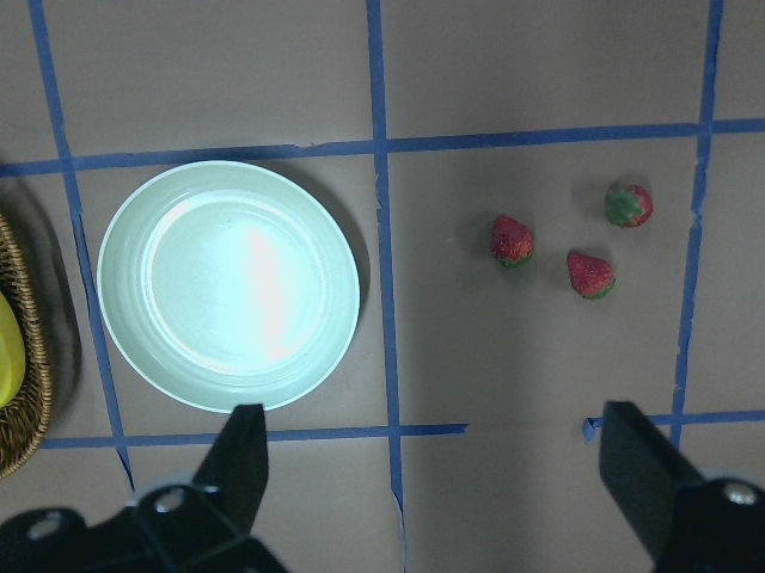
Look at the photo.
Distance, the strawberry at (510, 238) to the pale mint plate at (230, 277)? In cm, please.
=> 21.6 centimeters.
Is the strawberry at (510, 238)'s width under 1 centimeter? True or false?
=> False.
